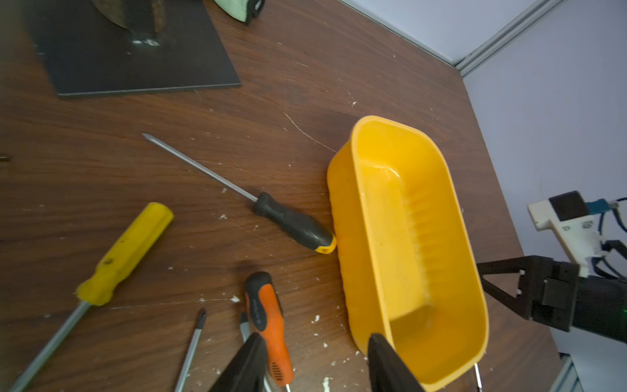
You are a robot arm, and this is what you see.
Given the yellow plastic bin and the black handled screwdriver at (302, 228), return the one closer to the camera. The black handled screwdriver
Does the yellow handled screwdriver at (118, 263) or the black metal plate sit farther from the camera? The black metal plate
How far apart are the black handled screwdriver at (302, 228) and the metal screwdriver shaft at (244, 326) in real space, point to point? 0.088 meters
